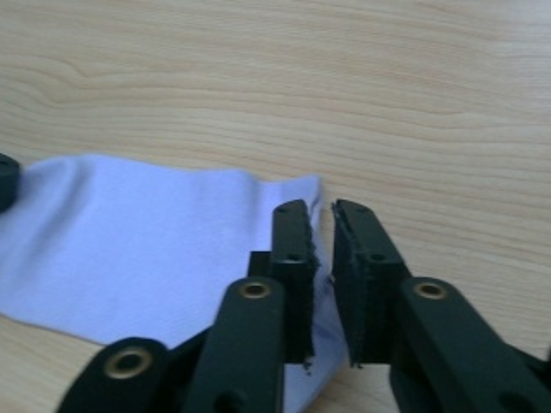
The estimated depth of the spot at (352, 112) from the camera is 189 mm.
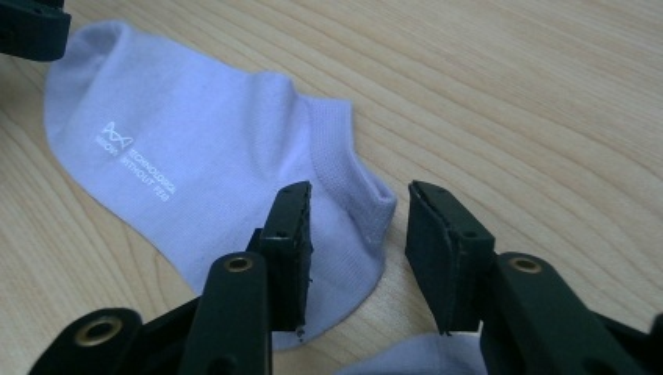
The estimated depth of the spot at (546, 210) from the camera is 117 mm.
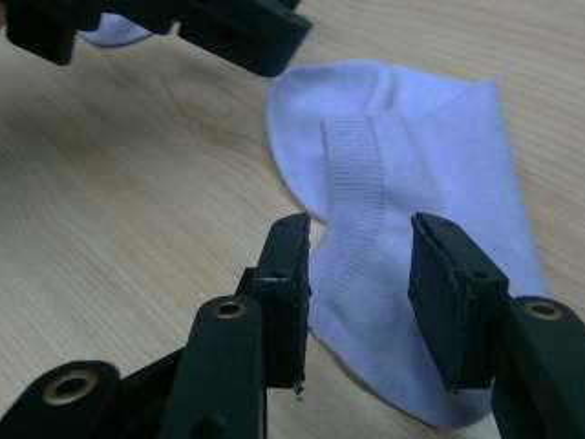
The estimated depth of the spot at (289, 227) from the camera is 90 mm.
